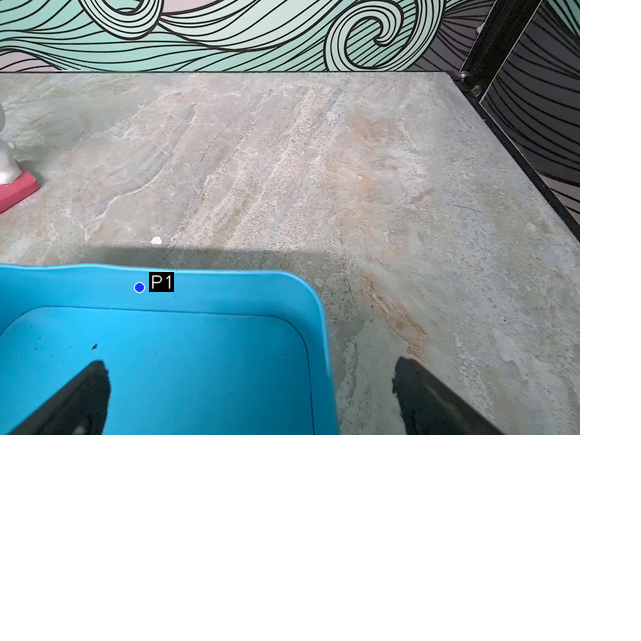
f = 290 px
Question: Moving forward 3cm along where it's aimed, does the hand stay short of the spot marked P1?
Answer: Yes

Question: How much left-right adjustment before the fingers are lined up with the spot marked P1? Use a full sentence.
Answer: For the fingers to line up with the spot marked P1, the hand should shift 5.8cm left.

